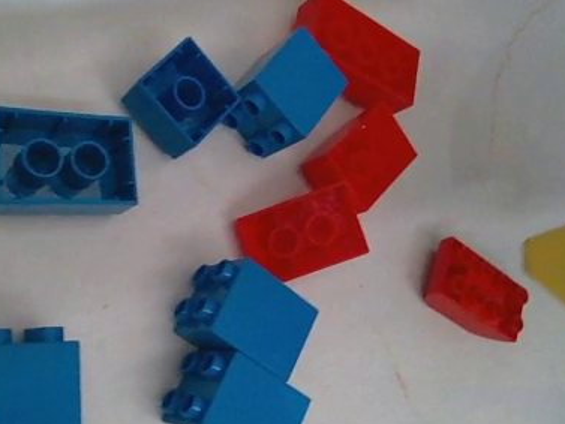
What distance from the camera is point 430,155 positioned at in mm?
335

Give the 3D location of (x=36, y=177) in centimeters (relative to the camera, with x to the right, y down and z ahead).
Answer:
(-8.0, -1.1, 18.6)

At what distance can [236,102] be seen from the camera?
0.772 feet

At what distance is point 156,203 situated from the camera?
23.3 centimetres

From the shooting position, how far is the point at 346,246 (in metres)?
0.250

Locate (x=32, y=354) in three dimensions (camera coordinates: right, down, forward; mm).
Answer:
(-74, 42, 165)

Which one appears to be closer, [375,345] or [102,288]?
[102,288]

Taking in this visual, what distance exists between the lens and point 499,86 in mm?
385

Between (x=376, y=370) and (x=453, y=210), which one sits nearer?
(x=376, y=370)

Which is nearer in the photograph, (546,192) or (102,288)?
(102,288)

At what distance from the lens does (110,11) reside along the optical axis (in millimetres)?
237

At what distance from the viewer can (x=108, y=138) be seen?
209mm

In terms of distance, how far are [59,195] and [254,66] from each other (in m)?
0.107

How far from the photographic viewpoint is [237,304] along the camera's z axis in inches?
8.25

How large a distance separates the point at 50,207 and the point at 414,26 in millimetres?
239

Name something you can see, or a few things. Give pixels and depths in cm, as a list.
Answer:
- paired blue bricks (240,406): 20.2 cm

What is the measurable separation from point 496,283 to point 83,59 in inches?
9.05

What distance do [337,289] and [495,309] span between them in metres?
0.091
